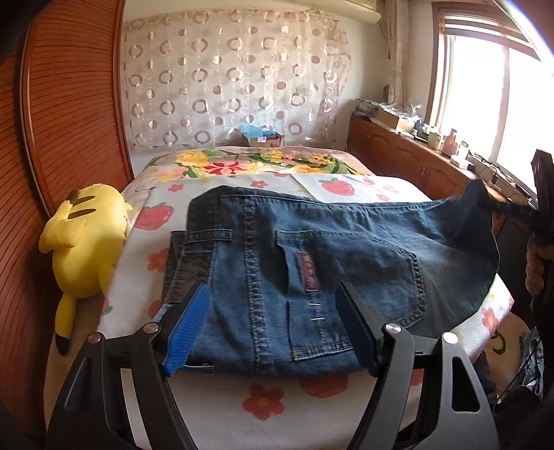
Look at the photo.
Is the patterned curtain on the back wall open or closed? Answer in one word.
Closed
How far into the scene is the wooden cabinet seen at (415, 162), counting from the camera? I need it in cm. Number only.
133.4
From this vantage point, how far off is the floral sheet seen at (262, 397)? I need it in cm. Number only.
14.2
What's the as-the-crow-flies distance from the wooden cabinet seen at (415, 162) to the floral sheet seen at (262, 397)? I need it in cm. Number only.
178.7
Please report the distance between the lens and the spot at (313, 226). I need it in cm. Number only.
26.6
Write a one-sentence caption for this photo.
A gripper with blue-tipped fingers faces a pair of jeans laid across a table with a floral cover.
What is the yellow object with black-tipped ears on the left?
A Pikachu plush toy
